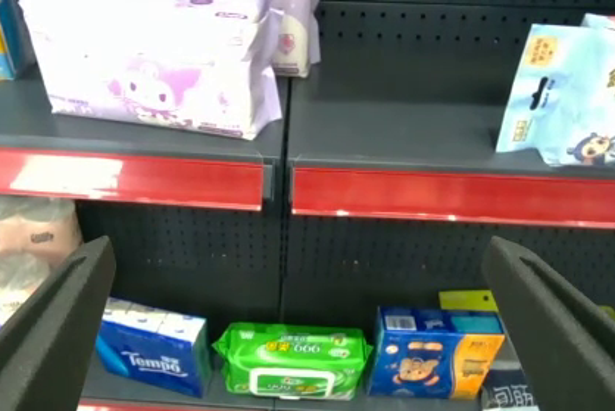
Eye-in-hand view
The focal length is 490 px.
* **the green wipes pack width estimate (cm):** 9.8
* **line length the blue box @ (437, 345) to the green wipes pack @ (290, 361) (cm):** 19.0
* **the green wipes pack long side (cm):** 18.0
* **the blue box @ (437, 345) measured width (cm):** 15.7
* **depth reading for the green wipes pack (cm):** 62.4
